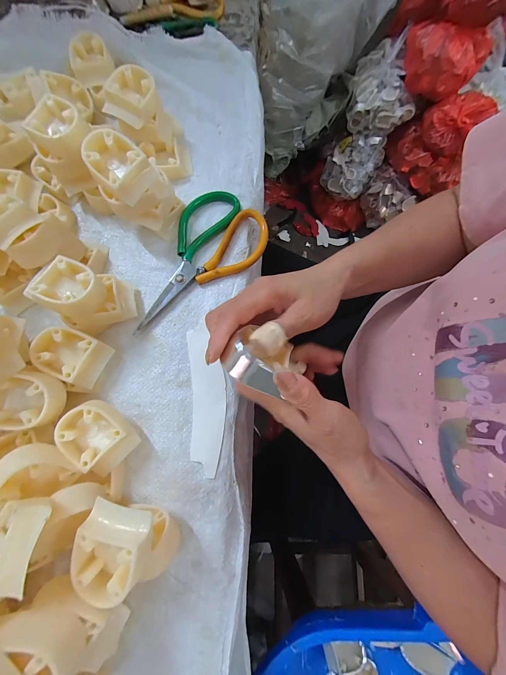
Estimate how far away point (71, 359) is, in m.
0.247
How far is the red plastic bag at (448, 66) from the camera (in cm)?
75.6
